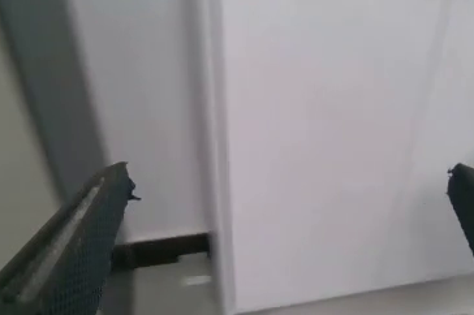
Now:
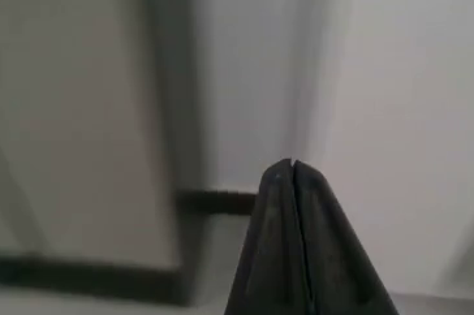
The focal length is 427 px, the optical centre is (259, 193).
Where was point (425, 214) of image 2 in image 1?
[349, 206]
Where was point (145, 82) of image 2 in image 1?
[31, 120]
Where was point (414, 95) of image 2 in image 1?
[315, 85]
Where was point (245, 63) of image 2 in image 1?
[137, 101]
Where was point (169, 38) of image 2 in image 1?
[51, 77]
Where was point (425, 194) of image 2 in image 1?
[345, 185]
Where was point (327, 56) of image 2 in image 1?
[224, 59]
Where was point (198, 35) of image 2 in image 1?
[82, 79]
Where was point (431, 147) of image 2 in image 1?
[341, 136]
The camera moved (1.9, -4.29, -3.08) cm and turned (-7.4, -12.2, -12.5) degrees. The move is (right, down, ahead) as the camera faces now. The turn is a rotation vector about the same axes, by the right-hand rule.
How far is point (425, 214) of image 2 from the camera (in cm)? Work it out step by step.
In image 1: (349, 206)
Lens distortion: small
Without the rotation = (349, 206) rotated by (7.4, 12.2, 12.5) degrees = (450, 181)
Parallax in y = 181 - 214 = -33 px
Pixels from centre = 181 - 193 = -12 px
Depth = (focal length × move down - pixels from centre × move ahead) / parallax = (427 × (-4.29) - (-12) × (-3.08)) / (-33) = (-1831.83 - 36.96) / (-33) = -1868.79 / (-33) = 56.6 cm
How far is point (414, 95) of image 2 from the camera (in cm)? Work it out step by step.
In image 1: (315, 85)
Lens distortion: small
Without the rotation = (315, 85) rotated by (7.4, 12.2, 12.5) degrees = (447, 43)
Parallax in y = 43 - 95 = -52 px
Pixels from centre = 43 - 193 = -150 px
Depth = (focal length × move down - pixels from centre × move ahead) / parallax = (427 × (-4.29) - (-150) × (-3.08)) / (-52) = (-1831.83 - 462) / (-52) = -2293.83 / (-52) = 44.1 cm
